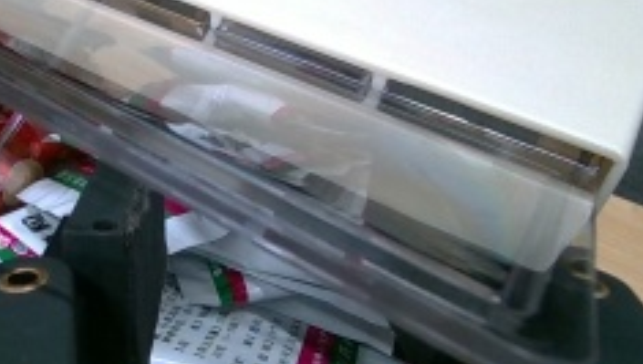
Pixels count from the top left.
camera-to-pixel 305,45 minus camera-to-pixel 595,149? 1.0 inches.
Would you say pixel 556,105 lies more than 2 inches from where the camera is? Yes.
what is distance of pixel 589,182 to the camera 3.9 inches.
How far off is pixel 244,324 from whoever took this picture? 5.7 inches.
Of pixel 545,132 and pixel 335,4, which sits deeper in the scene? Pixel 335,4.
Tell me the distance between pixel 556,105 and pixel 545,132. 0.3 inches.
